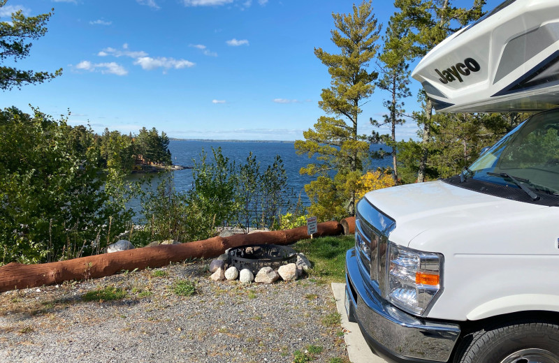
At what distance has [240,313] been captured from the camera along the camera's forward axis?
171 inches

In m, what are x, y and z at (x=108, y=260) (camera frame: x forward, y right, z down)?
(5.47, -2.56, 1.18)

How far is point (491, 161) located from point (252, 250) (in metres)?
4.07

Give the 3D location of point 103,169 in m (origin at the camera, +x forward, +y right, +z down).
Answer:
(6.64, -3.21, -0.21)

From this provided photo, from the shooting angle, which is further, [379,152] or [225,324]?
[379,152]

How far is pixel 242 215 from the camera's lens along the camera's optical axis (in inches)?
365

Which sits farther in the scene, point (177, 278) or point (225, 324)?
point (177, 278)

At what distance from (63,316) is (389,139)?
17379 mm

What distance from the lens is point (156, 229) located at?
25.4 feet

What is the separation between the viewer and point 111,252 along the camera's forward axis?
236 inches

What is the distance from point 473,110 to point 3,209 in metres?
6.57

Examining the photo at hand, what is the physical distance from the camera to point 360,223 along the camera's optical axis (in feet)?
10.2

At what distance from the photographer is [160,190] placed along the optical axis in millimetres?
8336

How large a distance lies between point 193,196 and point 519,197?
698 centimetres

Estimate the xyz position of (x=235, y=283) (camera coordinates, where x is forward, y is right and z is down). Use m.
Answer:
(5.36, -0.64, 1.50)

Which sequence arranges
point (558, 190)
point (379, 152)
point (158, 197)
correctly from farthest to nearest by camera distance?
point (379, 152), point (158, 197), point (558, 190)

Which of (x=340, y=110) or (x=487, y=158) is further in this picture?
(x=340, y=110)

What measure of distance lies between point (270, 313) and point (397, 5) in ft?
55.3

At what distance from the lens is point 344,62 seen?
67.9ft

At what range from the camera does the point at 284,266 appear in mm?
5633

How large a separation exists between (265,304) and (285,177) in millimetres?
5498

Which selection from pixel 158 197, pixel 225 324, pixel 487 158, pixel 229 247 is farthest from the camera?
pixel 158 197

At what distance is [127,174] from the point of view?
23.9ft
